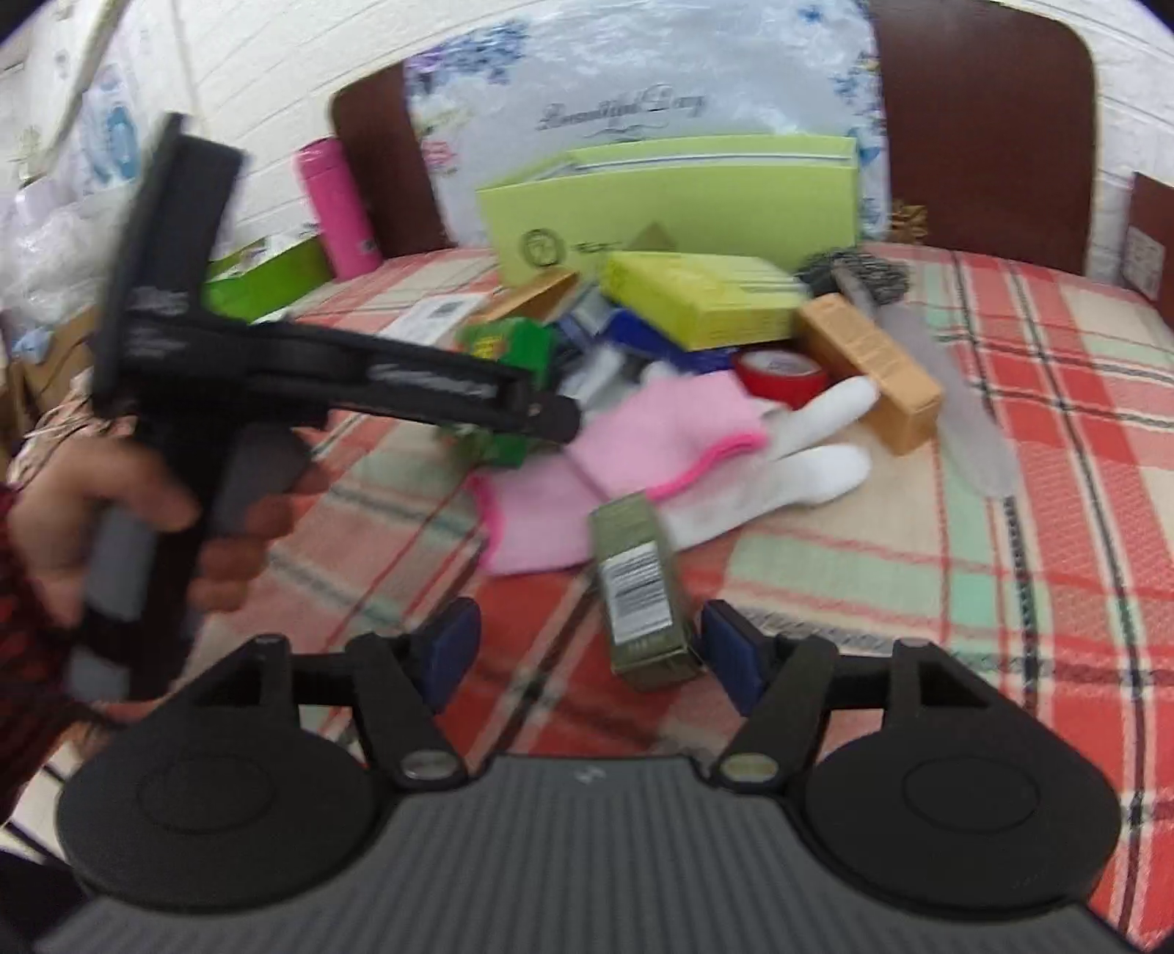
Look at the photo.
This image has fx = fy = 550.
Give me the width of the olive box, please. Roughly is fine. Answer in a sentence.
The real width of the olive box is roughly 2 centimetres.
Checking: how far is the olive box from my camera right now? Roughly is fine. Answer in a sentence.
The camera sees the olive box at a depth of 15 centimetres.
